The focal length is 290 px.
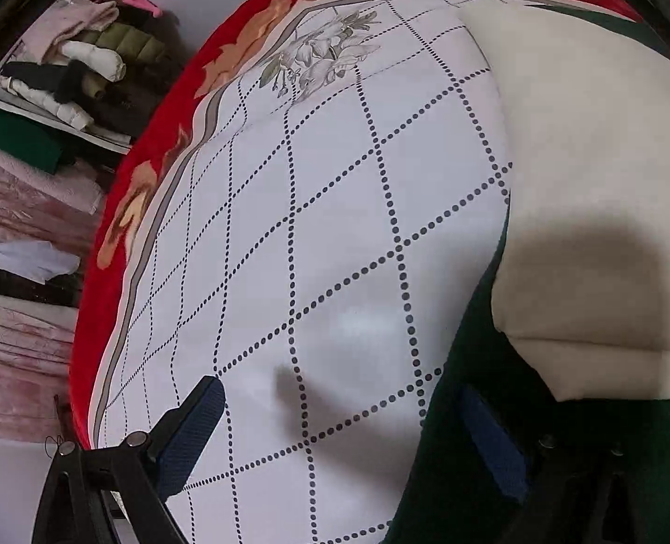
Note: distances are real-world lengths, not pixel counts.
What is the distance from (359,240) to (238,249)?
0.261 ft

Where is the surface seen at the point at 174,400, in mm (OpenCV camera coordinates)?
(-116, 89, 167)

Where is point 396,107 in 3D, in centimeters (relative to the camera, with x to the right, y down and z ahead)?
(3.4, -9.4, 14.1)

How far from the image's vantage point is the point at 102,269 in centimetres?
31.2

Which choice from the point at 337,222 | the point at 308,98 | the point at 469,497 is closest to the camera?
the point at 469,497

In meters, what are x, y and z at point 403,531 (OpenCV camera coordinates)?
(0.027, 0.102, 0.077)

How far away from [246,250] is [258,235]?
1.1cm

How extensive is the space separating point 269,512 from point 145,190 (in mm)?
360

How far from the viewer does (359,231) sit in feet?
0.427

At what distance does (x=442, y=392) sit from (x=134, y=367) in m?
0.256

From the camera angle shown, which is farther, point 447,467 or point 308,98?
point 308,98

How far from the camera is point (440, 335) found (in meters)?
0.101

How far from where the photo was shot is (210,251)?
0.182 m

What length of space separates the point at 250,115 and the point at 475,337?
233mm

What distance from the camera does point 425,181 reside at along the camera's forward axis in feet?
0.396

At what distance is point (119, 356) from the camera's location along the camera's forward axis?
23.3 cm

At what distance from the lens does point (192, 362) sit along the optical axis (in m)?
0.164

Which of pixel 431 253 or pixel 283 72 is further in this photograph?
pixel 283 72

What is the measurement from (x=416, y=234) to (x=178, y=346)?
0.170 m

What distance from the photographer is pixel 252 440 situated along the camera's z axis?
12.7cm

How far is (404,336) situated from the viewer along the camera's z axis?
10.7 cm

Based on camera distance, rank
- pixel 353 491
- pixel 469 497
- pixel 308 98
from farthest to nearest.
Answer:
pixel 308 98 > pixel 353 491 > pixel 469 497

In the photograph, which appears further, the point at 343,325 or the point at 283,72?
the point at 283,72
